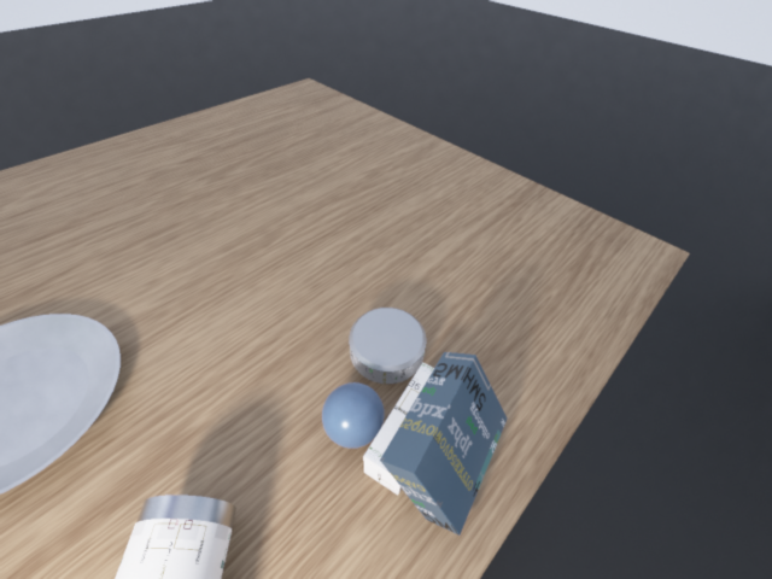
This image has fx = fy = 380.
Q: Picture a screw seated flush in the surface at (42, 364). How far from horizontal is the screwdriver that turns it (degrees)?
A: 90°.
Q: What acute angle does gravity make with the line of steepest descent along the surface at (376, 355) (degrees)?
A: 90°.
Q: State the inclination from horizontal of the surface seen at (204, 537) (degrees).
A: 48°.
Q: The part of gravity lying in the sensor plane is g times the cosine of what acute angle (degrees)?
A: 48°.
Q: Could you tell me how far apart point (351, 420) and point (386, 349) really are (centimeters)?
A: 9 cm.
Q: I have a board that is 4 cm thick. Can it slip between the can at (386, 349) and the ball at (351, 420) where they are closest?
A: No.
